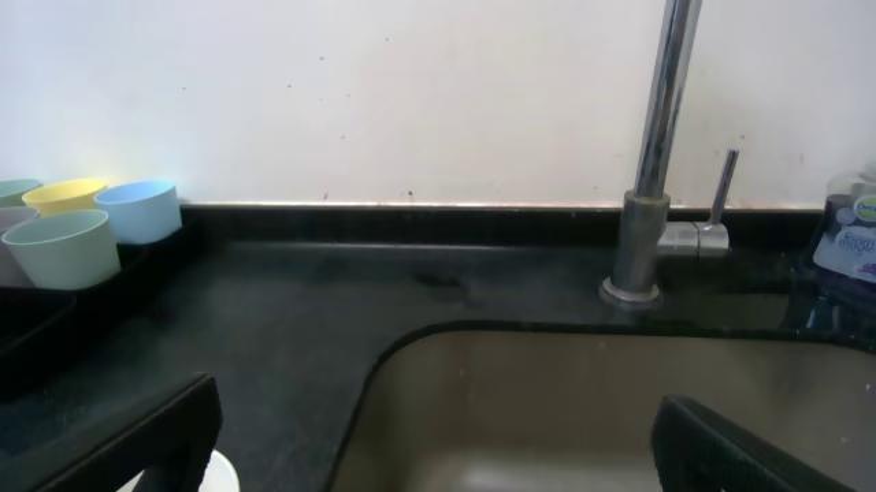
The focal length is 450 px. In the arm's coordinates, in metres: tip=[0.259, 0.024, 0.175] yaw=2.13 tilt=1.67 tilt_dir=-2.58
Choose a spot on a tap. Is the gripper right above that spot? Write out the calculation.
Tap: at (654, 178)
Going straight down, the gripper lands: below the image
Error right in the image: about 0.164 m
Error up in the image: about 0.319 m
Image right, in the arm's axes = (cos(yaw), sin(yaw)) = (cos(2.13), sin(2.13)) = (-0.531, 0.848)
Image up, in the arm's axes = (-sin(yaw), cos(yaw)) = (-0.848, -0.531)
Move = error right * image right + error up * image up = 0.164 * (-0.531, 0.848) + 0.319 * (-0.848, -0.531) = (-0.358, -0.030) m
Goal = tip + move = (0.259, 0.024) + (-0.358, -0.030) = (-0.099, -0.006) m
Length of the move = sqrt((-0.358)^2 + (-0.030)^2) = 0.359 m
Lined up (within 0.02 m)? 0.359 >= 0.02, so no
